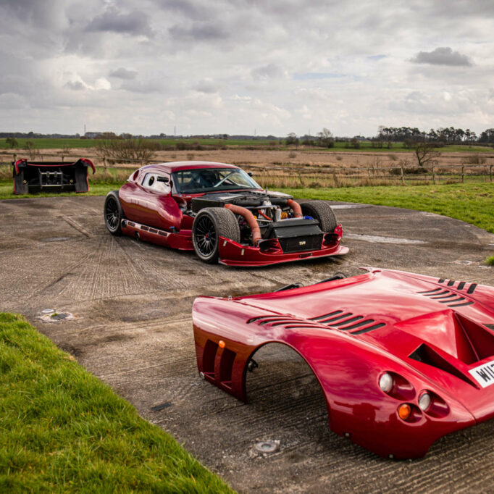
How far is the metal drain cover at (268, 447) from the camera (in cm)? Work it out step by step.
Endpoints: (254, 448), (280, 445)
Real size: about 14.5 cm
Size in pixels = sqrt((280 - 254)^2 + (448 - 445)^2) = 26 px
Focal length: about 520 px
Distance = focal length * real size / size in pixels = 520 * 14.5 / 26 = 290.0 cm
